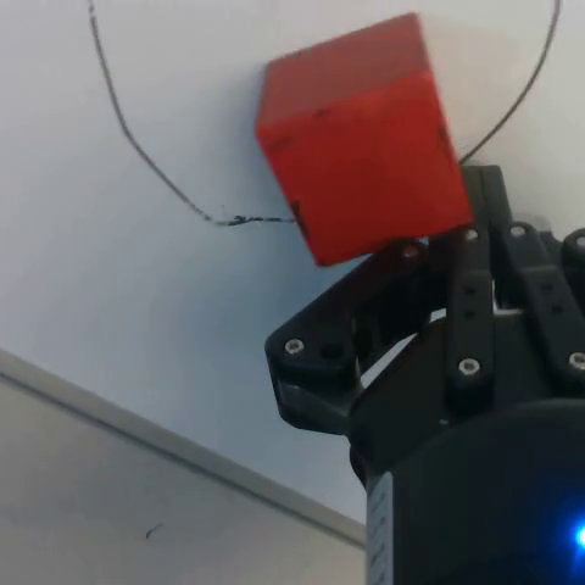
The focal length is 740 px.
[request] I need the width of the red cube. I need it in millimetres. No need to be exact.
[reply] About 46 millimetres.
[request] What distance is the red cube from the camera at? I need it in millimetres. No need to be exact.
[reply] Somewhere near 188 millimetres.
